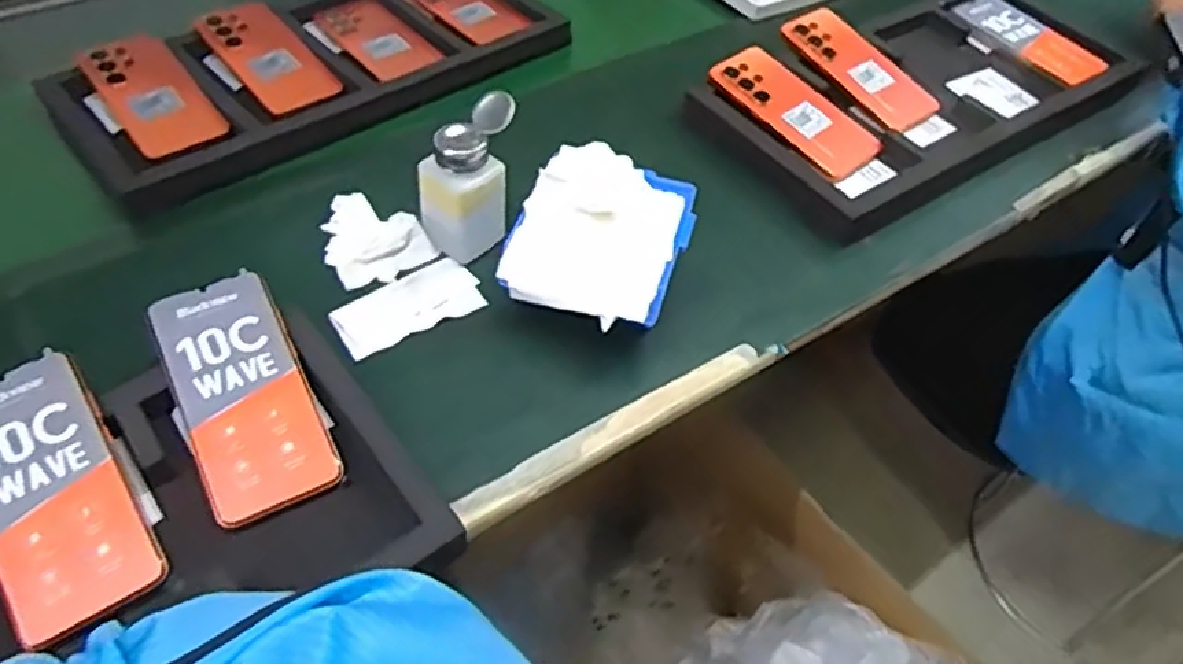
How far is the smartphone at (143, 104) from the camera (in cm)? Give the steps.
Edge pixels: (108, 42), (192, 148)
True size across the view ~ 12.4 cm
Size in pixels = sqrt((192 - 108)**2 + (148 - 42)**2) = 135 px
Focal length ~ 810 px
Distance from the camera = focal length * true size / size in pixels = 810 * 12.4 / 135 = 74.4 cm
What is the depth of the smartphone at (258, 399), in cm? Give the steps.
Edge pixels: (194, 290), (279, 511)
True size across the view ~ 15.3 cm
Size in pixels = sqrt((279 - 194)**2 + (511 - 290)**2) = 237 px
Distance from the camera = focal length * true size / size in pixels = 810 * 15.3 / 237 = 52.3 cm
